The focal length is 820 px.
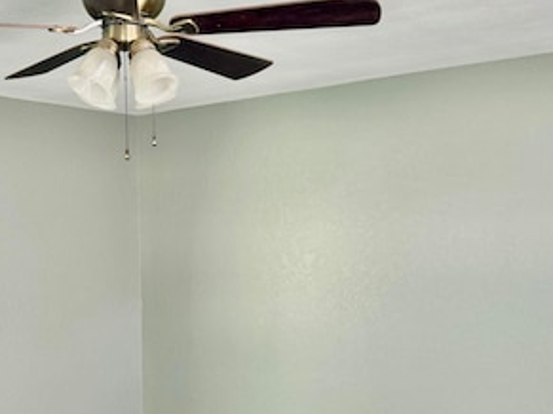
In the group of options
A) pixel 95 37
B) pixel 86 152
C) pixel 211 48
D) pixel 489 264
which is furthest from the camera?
pixel 86 152

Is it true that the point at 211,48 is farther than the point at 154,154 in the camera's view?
No

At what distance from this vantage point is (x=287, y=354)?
4526mm

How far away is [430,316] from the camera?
13.6ft

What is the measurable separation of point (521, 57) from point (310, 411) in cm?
204

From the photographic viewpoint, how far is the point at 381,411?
4.25 metres

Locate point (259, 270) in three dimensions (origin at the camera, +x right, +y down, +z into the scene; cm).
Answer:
(-10, 36, 463)

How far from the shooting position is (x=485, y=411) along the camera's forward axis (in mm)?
3991

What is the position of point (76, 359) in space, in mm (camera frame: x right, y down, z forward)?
(-1158, 889, 4633)

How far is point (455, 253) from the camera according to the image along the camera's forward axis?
4.10 m

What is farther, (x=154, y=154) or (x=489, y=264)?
(x=154, y=154)

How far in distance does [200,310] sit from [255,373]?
51 centimetres

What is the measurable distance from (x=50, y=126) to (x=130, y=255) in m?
0.98

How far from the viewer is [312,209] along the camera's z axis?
4483 mm

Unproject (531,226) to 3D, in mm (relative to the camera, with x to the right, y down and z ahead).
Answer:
(1138, 101, 3935)

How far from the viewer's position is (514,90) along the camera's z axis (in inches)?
157

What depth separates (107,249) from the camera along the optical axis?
4.87 m

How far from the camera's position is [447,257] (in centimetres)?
412

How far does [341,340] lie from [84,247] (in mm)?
1570

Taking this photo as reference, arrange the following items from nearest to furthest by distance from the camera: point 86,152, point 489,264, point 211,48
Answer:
1. point 211,48
2. point 489,264
3. point 86,152

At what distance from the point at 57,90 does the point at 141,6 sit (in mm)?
1955

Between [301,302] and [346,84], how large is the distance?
3.84 ft
